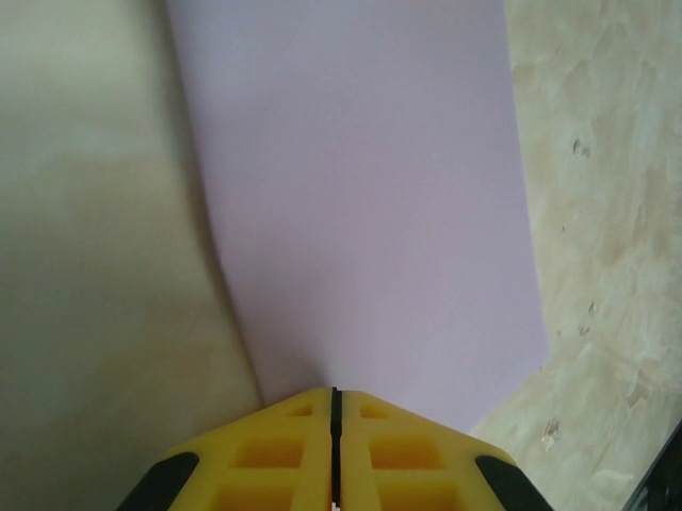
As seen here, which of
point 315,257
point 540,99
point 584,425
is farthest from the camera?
point 584,425

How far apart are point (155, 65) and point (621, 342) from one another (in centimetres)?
23.5

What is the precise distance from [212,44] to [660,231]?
0.811ft

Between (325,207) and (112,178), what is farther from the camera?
(325,207)

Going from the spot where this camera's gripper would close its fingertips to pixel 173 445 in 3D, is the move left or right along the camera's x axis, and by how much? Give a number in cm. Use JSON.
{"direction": "left", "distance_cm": 3.0}

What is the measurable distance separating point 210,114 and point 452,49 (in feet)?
0.22

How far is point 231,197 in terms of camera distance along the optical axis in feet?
0.25

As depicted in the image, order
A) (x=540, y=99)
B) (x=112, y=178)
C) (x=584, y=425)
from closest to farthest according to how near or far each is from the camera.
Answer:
1. (x=112, y=178)
2. (x=540, y=99)
3. (x=584, y=425)

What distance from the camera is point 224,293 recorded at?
3.05 inches

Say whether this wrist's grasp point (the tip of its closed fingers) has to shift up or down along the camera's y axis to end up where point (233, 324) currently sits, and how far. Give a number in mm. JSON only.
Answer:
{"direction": "up", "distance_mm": 22}

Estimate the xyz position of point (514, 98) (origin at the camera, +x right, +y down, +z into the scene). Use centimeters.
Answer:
(5.4, -4.8, 12.5)

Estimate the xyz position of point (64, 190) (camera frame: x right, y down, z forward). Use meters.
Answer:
(-0.039, -0.010, 0.060)

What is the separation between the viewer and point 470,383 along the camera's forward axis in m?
0.13

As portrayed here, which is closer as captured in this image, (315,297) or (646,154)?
(315,297)

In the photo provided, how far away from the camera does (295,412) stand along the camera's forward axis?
0.08m

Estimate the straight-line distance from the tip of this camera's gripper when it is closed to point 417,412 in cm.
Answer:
3.3

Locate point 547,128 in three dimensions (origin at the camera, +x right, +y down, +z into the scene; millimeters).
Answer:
(71, -44, 138)

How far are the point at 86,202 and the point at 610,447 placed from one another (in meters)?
0.26

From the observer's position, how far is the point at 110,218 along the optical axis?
0.06 m

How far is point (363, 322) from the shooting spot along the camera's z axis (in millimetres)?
99

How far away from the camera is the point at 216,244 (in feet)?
0.25

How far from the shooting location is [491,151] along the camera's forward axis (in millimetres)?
121

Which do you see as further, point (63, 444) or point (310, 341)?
point (310, 341)

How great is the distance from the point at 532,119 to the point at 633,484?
9.82 inches

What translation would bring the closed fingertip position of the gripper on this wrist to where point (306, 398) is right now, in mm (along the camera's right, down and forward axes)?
(-6, -6, -9)

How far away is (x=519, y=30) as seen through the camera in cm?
12.2

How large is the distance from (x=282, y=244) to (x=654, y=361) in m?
0.27
